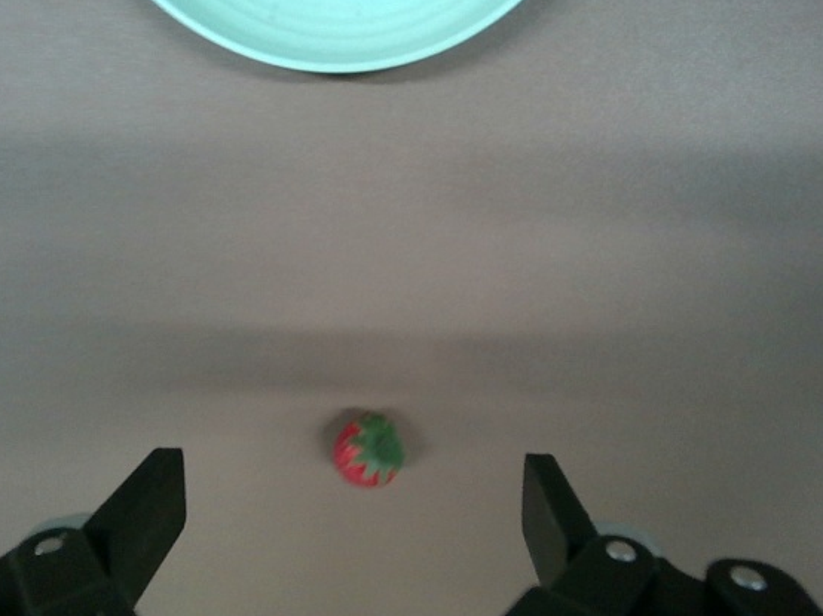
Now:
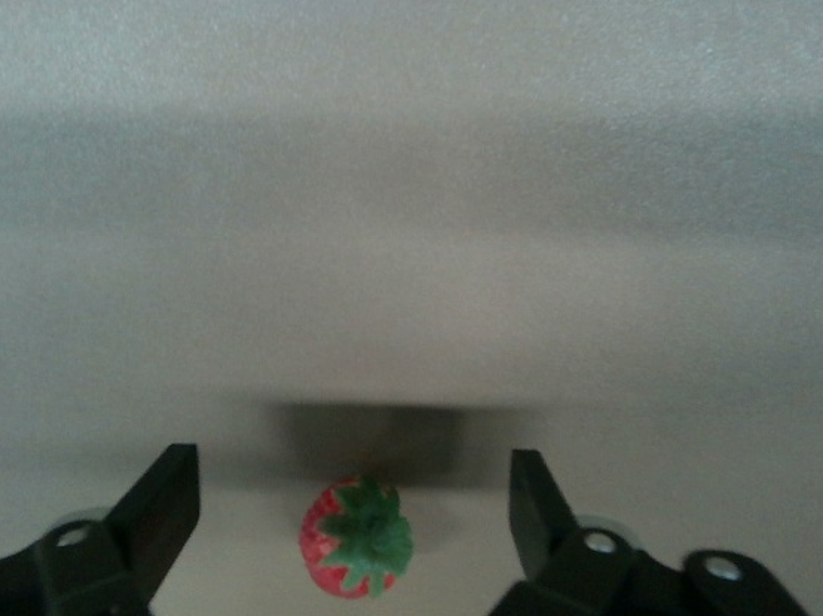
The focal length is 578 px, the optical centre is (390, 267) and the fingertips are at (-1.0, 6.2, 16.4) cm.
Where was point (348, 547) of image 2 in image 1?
[366, 453]
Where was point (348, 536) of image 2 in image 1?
[365, 446]
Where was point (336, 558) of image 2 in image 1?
[358, 459]
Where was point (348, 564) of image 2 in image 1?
[365, 463]
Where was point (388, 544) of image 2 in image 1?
[390, 451]
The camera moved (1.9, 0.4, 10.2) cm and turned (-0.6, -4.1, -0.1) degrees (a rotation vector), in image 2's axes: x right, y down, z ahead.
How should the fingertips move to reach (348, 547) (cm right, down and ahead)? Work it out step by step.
Match in image 1: (366, 453)
Lens distortion: small
Corrected for the turn = (366, 453) rotated by (0.6, 4.1, 0.1) degrees = (407, 446)
Disparity in y = 446 - 547 = -101 px
Pixels from centre = 446 - 267 = 179 px
Depth = (focal length × move down - pixels from centre × move ahead) / disparity = (578 × 0.4 - 179 × 10.2) / (-101) = (231.2 - 1825.8) / (-101) = -1594.6 / (-101) = 15.8 cm
Right of the camera = (x - centre x) × depth / focal length = (348 - 390) × 15.8 / 578 = -1.1 cm
Down from the camera = (y - centre y) × depth / focal length = (547 - 267) × 15.8 / 578 = 7.7 cm
From the fingertips = (right, down, depth) - fingertips = (-1.1, 7.7, 15.8) - (-1.0, 6.2, 16.4) = (-0.1, 1.5, -0.6) cm
If I closed now, would that point be between the fingertips? maybe
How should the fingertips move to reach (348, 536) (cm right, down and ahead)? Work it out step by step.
Match in image 1: (365, 446)
Lens distortion: small
Corrected for the turn = (365, 446) rotated by (0.6, 4.1, 0.1) degrees = (406, 439)
Disparity in y = 439 - 536 = -97 px
Pixels from centre = 439 - 267 = 172 px
Depth = (focal length × move down - pixels from centre × move ahead) / disparity = (578 × 0.4 - 172 × 10.2) / (-97) = (231.2 - 1754.4) / (-97) = -1523.2 / (-97) = 15.7 cm
Right of the camera = (x - centre x) × depth / focal length = (348 - 390) × 15.7 / 578 = -1.1 cm
Down from the camera = (y - centre y) × depth / focal length = (536 - 267) × 15.7 / 578 = 7.3 cm
From the fingertips = (right, down, depth) - fingertips = (-1.1, 7.3, 15.7) - (-1.0, 6.2, 16.4) = (-0.1, 1.1, -0.7) cm
If I closed now, would that point be between the fingertips? maybe
